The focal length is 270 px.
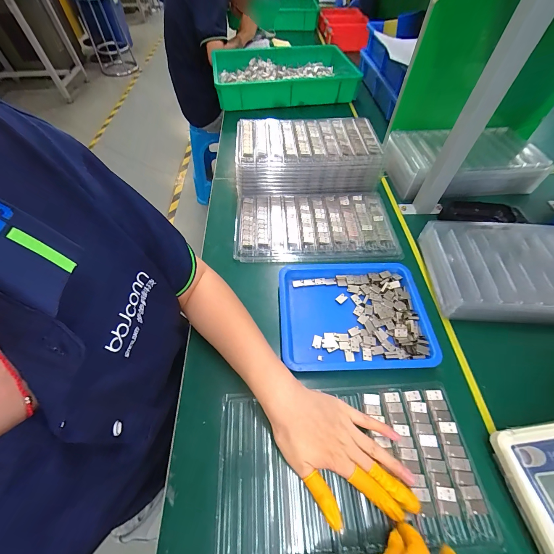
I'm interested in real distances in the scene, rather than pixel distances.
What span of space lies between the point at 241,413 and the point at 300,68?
1.123 metres

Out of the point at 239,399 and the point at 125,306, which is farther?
the point at 239,399

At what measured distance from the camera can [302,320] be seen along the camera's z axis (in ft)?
1.351

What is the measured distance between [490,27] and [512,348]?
63.2cm

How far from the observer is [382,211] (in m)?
0.529

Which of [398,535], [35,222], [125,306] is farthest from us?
[398,535]

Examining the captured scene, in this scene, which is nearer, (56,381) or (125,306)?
(56,381)

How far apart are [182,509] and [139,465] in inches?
3.60

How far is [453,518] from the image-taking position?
283 mm

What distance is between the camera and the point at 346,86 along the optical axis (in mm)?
827

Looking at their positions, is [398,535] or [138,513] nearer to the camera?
[398,535]

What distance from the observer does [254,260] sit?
1.592 feet

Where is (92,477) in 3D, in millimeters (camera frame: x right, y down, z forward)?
(-138, 151, 201)

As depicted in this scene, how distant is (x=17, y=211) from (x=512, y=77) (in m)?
0.538

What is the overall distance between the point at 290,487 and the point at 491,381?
14.85 inches

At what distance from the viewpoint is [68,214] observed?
18.7cm

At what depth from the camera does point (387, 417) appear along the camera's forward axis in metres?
0.337

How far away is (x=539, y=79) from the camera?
1.750ft

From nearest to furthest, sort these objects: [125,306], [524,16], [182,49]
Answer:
[125,306] < [524,16] < [182,49]

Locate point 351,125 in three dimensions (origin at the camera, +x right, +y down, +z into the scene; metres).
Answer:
(0.167, -0.339, 0.600)

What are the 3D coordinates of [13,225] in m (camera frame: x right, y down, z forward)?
(-0.144, -0.028, 0.146)

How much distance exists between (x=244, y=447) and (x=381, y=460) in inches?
6.20

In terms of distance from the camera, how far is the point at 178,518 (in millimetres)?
289
